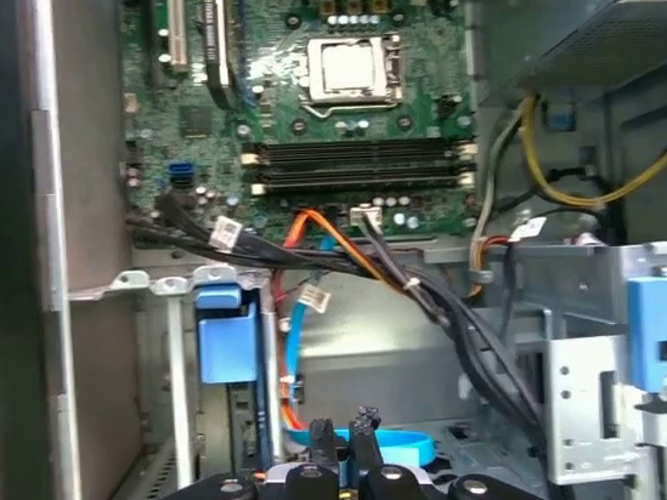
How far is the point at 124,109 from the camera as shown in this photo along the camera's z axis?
32.2 centimetres

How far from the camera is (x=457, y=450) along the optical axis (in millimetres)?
326

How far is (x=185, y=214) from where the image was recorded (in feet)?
0.88

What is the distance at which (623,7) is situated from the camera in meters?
0.22

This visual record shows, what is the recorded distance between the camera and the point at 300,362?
1.156 feet

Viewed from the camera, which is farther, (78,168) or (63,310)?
(78,168)

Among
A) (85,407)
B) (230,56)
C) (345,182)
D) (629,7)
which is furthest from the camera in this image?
(345,182)

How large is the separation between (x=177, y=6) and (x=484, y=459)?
36.2cm

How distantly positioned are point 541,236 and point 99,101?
0.874 ft

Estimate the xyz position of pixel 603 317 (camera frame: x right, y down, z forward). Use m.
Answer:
(0.120, 0.030, 0.218)

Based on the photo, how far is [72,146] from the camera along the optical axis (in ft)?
0.74

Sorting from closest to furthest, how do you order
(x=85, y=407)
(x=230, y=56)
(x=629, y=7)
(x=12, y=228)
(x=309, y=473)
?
(x=309, y=473) < (x=12, y=228) < (x=629, y=7) < (x=85, y=407) < (x=230, y=56)

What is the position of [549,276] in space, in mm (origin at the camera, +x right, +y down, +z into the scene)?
(115, 14, 259)

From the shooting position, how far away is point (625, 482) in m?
0.21

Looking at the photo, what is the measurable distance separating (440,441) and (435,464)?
0.03m

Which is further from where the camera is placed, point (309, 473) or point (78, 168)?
point (78, 168)

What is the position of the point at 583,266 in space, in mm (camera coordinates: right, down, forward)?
(118, 8, 231)

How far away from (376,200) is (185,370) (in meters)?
0.18

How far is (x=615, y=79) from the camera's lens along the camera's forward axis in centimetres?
31.7

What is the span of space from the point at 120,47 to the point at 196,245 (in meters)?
0.16

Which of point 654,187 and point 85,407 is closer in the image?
point 85,407

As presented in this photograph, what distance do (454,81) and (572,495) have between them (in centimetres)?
26.6

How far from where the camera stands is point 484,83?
34.7 cm
